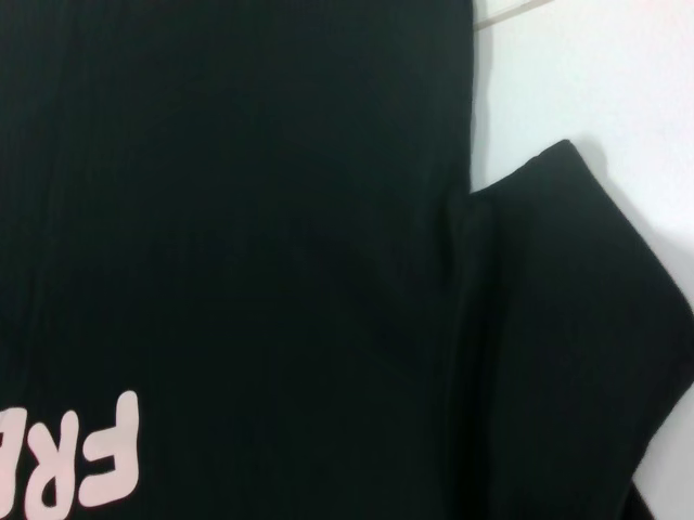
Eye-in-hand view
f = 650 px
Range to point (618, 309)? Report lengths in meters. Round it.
0.21 metres
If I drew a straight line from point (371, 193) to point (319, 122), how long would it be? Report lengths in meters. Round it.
0.06 metres
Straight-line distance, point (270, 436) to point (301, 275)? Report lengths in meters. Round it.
0.07 metres
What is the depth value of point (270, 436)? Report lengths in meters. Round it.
0.26 metres
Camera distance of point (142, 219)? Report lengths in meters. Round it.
0.35 metres
